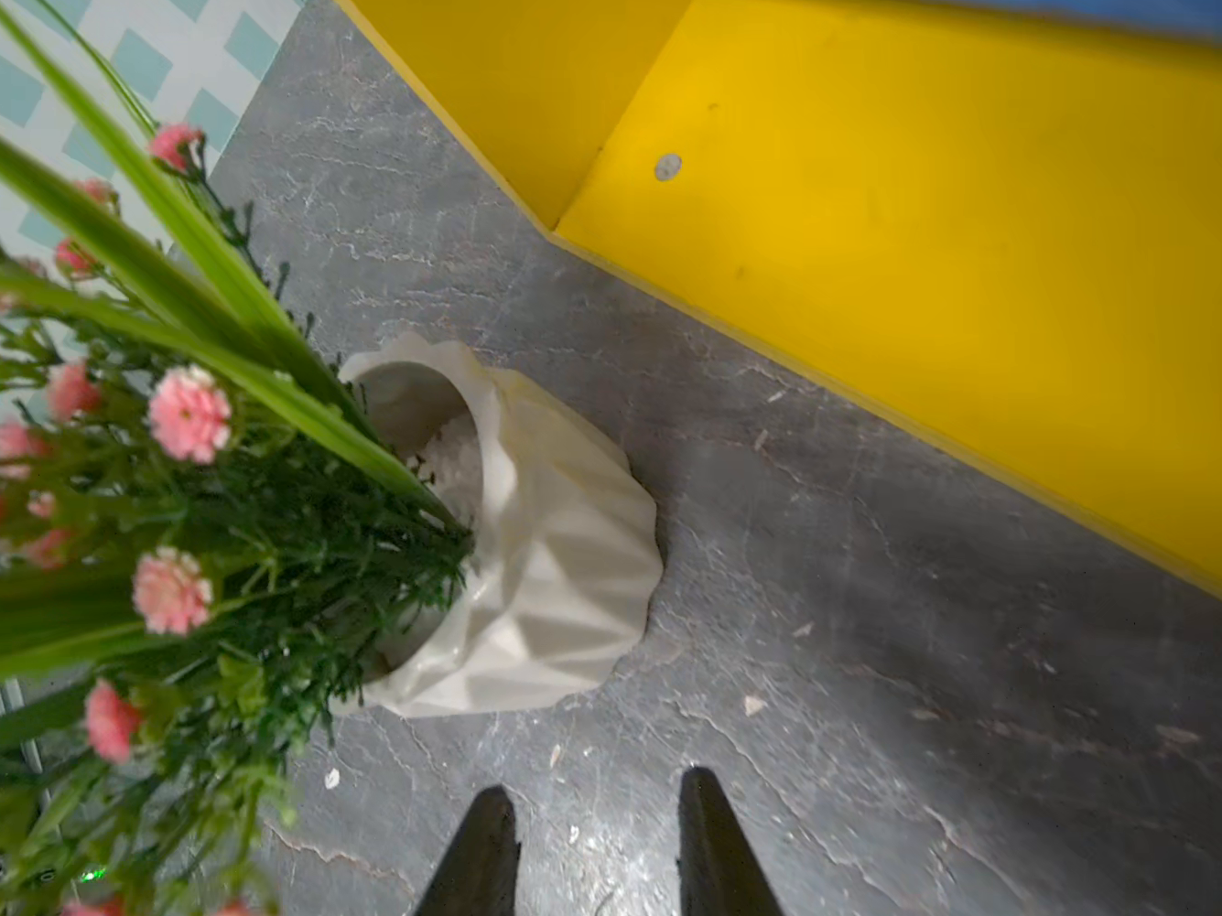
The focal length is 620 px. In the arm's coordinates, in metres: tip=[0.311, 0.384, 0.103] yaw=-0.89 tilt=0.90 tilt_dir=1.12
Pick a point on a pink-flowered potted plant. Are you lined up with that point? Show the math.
Pink-flowered potted plant: pixel (167, 531)
Where the gripper would land if lowered vertically: (736, 781)
Error right in the picture ≈ -0.037 m
Error up in the picture ≈ 0.037 m
Picture right, in the arm's axes = (cos(yaw), sin(yaw)) = (cos(-0.89), sin(-0.89)) = (0.629, -0.777)
Picture up, in the arm's axes = (-sin(yaw), cos(yaw)) = (0.777, 0.629)
Move = error right * picture right + error up * picture up = -0.037 * (0.629, -0.777) + 0.037 * (0.777, 0.629) = (0.005, 0.052) m
Target = tip + move = (0.311, 0.384) + (0.005, 0.052) = (0.316, 0.436) m
Distance to move = sqrt(0.005^2 + 0.052^2) = 0.052 m
Lined up (within 0.02 m)? 0.052 >= 0.02, so no
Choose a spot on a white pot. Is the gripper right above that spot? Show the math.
White pot: pixel (546, 619)
Where the gripper would land if lowered vertically: (736, 781)
Error right in the picture ≈ -0.027 m
Error up in the picture ≈ 0.036 m
Picture right, in the arm's axes = (cos(yaw), sin(yaw)) = (cos(-0.89), sin(-0.89)) = (0.629, -0.777)
Picture up, in the arm's axes = (-sin(yaw), cos(yaw)) = (0.777, 0.629)
Move = error right * picture right + error up * picture up = -0.027 * (0.629, -0.777) + 0.036 * (0.777, 0.629) = (0.011, 0.044) m
Target = tip + move = (0.311, 0.384) + (0.011, 0.044) = (0.322, 0.428) m
Distance to move = sqrt(0.011^2 + 0.044^2) = 0.045 m
Lined up (within 0.02 m)? 0.045 >= 0.02, so no
